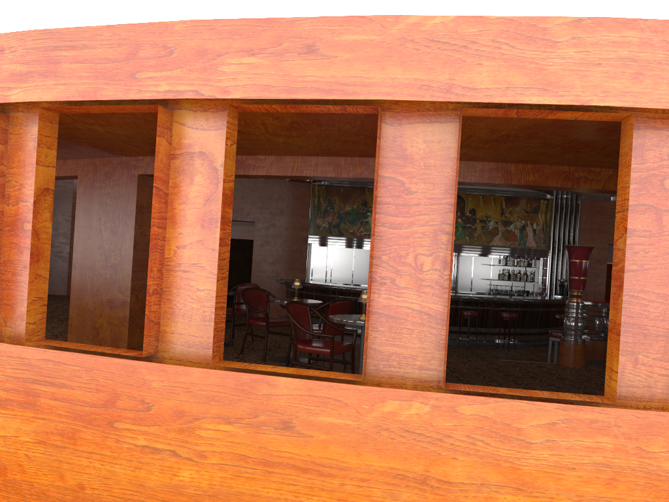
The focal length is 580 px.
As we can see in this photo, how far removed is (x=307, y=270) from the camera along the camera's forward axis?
15253 millimetres

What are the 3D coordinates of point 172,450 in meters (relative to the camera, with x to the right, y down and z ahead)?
(-0.89, 1.04, 3.17)

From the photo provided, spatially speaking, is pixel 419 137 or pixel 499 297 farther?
pixel 499 297

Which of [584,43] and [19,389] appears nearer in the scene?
[584,43]

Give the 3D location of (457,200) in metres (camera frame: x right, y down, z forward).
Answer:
(3.20, -1.52, 15.04)

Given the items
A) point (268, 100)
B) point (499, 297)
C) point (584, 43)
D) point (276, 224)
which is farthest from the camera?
point (276, 224)

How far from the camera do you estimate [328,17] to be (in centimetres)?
302

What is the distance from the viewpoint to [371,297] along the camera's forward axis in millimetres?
3178

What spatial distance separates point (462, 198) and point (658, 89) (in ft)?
40.6

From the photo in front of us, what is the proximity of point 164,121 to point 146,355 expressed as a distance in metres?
1.36

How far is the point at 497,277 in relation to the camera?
50.0 ft

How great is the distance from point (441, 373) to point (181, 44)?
2.29 meters

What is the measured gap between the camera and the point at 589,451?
2.82m

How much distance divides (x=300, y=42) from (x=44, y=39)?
1614 mm

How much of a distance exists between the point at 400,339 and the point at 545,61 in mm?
1597

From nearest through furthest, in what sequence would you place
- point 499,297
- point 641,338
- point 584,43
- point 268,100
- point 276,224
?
point 584,43 < point 641,338 < point 268,100 < point 499,297 < point 276,224

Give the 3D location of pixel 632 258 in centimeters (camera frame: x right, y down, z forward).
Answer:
(156, 0, 302)

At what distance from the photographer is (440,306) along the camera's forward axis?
3.12m

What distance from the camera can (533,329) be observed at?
12751mm

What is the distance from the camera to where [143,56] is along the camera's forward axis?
326 centimetres

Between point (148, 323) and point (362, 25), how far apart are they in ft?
6.63

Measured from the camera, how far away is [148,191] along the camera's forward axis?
6.70 m

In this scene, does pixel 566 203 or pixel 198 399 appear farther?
pixel 566 203
